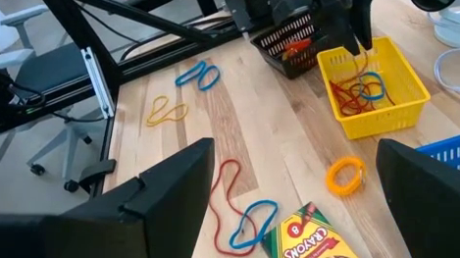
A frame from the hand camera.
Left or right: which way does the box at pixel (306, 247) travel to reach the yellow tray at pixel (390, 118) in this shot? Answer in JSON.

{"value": "right"}

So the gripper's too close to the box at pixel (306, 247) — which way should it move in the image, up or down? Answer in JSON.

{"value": "up"}

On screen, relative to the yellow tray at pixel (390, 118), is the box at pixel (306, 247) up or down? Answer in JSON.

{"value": "down"}

